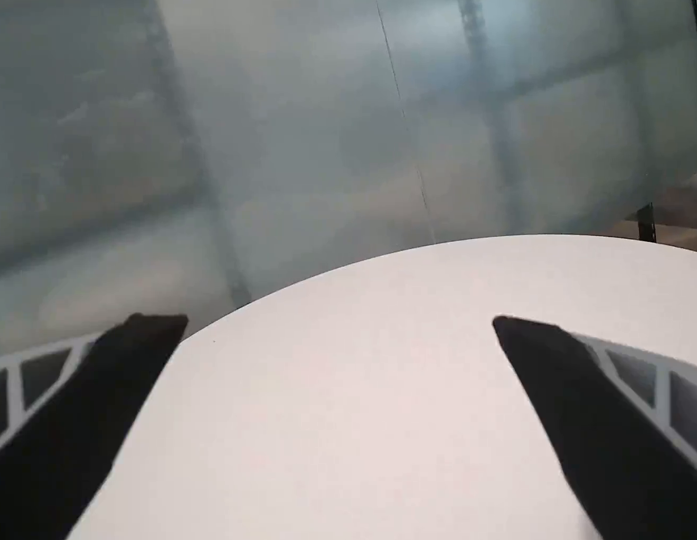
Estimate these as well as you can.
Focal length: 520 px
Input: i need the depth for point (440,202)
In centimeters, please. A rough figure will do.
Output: Close to 121 centimeters.
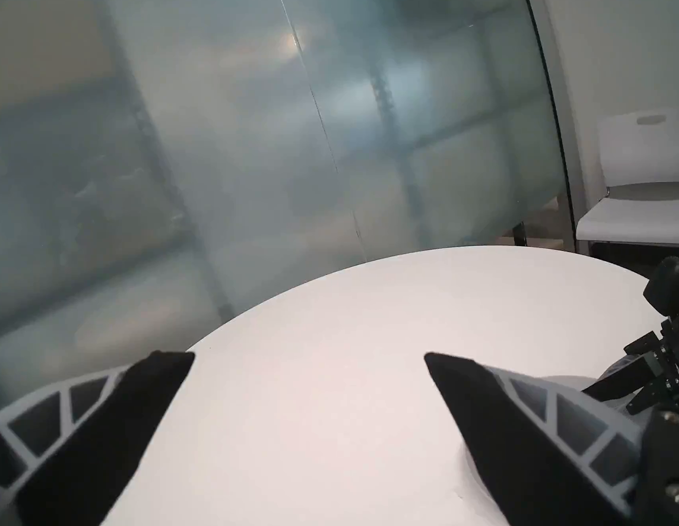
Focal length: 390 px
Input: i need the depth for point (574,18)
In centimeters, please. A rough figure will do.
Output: Close to 158 centimeters.
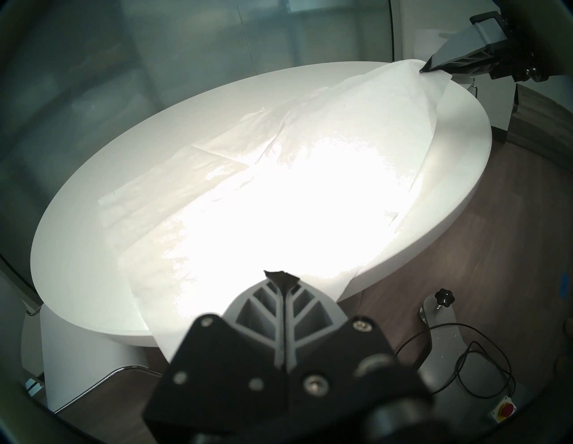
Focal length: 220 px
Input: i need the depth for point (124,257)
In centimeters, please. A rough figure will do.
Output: Close to 18 centimeters.
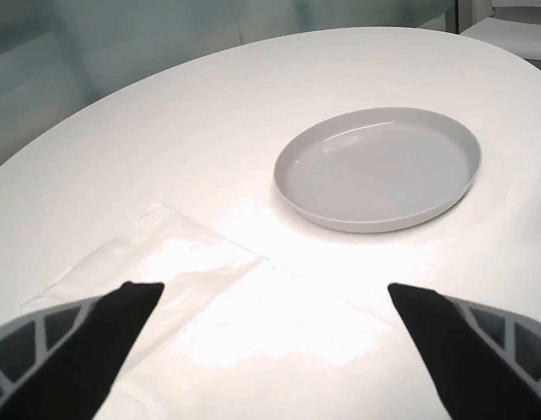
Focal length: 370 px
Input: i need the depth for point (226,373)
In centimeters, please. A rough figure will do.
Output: Close to 22 centimeters.
